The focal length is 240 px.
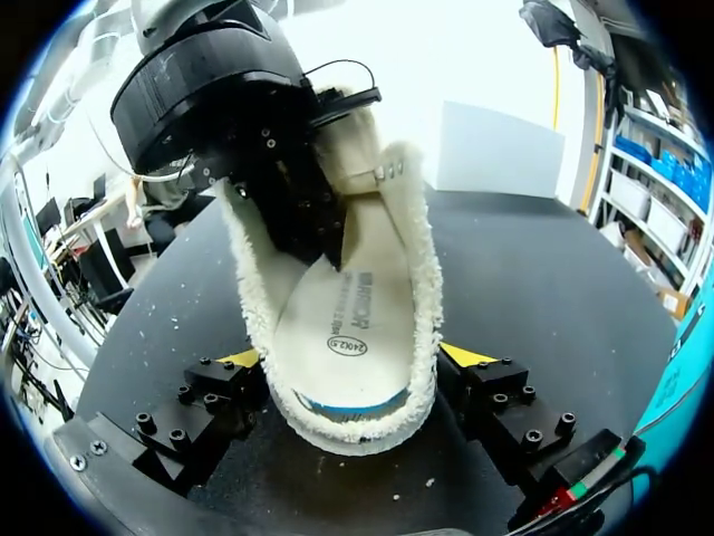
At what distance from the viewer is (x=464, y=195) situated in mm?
319

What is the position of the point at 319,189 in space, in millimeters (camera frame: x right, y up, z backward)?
(-21, 43, -128)

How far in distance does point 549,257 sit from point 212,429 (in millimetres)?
294

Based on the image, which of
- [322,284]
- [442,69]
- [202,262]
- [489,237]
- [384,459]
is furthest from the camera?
[442,69]

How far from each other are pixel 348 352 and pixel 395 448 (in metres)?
0.052

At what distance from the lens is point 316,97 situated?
0.100 meters

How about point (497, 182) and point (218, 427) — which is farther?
point (497, 182)

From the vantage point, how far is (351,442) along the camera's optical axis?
0.213ft

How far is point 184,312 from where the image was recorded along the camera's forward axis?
0.490ft

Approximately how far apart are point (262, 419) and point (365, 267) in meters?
0.106

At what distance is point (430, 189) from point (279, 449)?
0.361 metres

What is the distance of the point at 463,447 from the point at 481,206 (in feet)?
0.984

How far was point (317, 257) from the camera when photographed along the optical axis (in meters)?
0.159

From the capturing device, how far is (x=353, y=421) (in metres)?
0.067

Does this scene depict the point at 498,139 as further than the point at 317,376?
Yes

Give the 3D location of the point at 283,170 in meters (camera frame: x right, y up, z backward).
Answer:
(-0.043, 0.055, -0.125)

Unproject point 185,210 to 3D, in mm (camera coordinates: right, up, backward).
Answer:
(-1080, 339, -1170)

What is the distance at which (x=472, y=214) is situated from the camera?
26.7 centimetres

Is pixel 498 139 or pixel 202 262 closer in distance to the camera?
pixel 202 262

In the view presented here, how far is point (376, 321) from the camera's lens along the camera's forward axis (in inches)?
4.41

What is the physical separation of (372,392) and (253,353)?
52mm

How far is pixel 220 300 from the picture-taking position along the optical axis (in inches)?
6.33

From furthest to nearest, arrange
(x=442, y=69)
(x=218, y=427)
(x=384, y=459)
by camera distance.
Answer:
(x=442, y=69)
(x=384, y=459)
(x=218, y=427)
